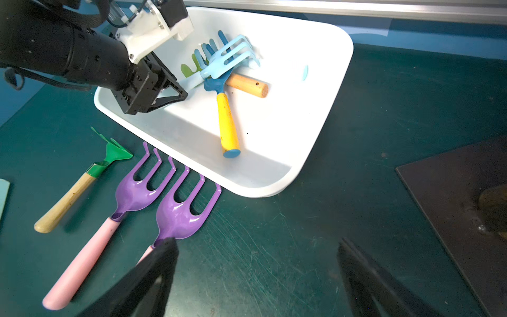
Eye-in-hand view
Input: What's the camera's distance to the bare wooden handle at x=257, y=88?
Output: 301 millimetres
Input: Find the left/right offset of the pink handle at x=69, y=282 relative to the tips of the gripper.
Output: left 230 millimetres
Input: How far would my fingertips travel in a straight line to get to the purple fork at x=178, y=223?
Output: 178 millimetres
